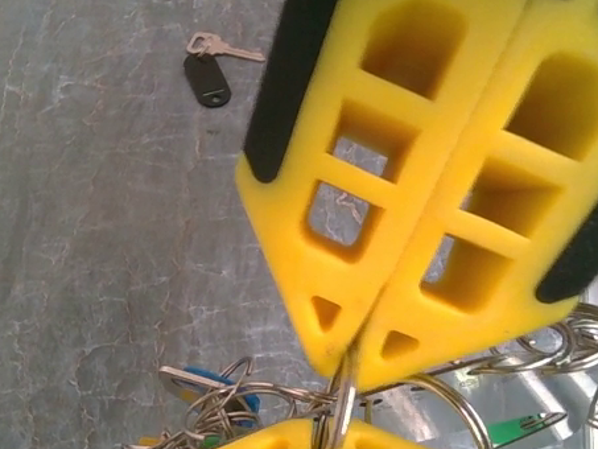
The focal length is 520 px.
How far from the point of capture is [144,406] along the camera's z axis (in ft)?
0.766

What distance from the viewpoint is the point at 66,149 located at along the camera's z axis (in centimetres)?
30.9

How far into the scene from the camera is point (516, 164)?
0.065m

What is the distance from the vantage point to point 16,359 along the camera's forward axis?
24.1cm

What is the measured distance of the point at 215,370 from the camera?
0.802ft

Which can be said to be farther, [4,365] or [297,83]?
[4,365]

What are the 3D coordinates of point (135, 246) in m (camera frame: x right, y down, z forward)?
(-0.087, 0.012, 0.277)

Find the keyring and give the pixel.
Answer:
(339, 411)

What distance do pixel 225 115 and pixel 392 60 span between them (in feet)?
0.882

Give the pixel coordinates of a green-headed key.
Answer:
(520, 431)

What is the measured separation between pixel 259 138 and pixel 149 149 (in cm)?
25.9

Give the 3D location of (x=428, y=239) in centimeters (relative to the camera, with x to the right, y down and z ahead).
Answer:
(1.8, 0.2, 7.1)

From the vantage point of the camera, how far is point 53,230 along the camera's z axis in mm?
280

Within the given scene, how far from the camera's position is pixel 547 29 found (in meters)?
0.059

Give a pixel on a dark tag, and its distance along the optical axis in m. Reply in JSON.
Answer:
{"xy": [210, 70], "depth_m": 0.349}

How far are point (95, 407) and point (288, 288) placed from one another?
0.192 m

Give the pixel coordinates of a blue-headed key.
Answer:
[196, 383]

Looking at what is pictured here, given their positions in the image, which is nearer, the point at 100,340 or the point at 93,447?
the point at 93,447

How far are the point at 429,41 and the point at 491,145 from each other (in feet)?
0.052

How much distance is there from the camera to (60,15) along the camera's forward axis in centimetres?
37.3
